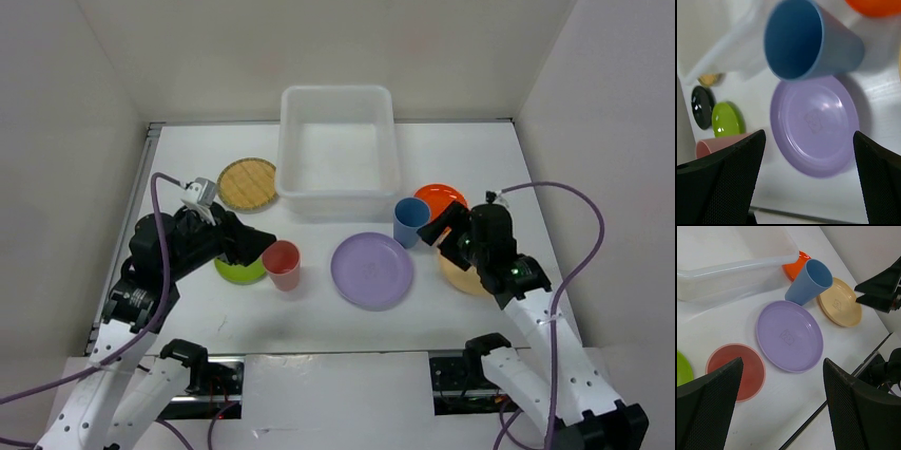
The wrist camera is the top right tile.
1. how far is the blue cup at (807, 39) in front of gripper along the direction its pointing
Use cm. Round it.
15 centimetres
